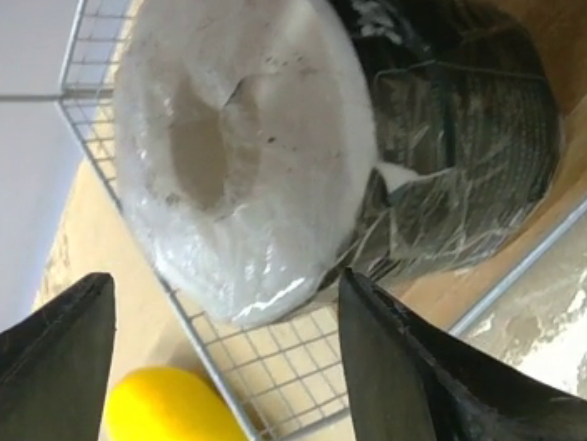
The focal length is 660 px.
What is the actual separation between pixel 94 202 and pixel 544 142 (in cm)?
34.5

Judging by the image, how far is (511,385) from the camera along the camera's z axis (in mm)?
88

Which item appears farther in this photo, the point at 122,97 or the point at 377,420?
the point at 122,97

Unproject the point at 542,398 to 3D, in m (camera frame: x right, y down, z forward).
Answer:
(0.030, 0.021, 0.082)

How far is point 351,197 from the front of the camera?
0.15 meters

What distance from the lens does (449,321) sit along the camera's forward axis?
26.0 cm

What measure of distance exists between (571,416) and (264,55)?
0.352ft

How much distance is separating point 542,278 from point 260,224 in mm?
123

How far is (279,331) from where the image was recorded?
1.132ft

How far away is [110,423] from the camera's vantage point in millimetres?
384

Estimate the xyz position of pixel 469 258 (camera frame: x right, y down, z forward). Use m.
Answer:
(0.055, 0.012, 0.213)

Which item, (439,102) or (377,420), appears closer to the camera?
(377,420)

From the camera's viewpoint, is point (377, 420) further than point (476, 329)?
No

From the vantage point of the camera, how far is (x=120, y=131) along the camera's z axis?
0.20 m

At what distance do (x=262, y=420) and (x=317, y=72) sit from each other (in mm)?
259

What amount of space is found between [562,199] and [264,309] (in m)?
0.11

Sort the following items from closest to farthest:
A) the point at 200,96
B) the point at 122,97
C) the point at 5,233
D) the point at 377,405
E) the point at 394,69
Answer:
the point at 377,405, the point at 394,69, the point at 200,96, the point at 122,97, the point at 5,233

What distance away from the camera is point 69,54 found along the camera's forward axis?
30.6cm

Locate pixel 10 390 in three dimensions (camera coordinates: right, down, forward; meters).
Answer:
(-0.036, 0.021, 0.080)

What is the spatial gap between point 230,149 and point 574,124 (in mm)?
114

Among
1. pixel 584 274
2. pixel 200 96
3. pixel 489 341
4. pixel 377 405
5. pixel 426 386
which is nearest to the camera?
pixel 426 386

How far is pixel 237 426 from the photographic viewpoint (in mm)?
349

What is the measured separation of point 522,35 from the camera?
8.30 inches
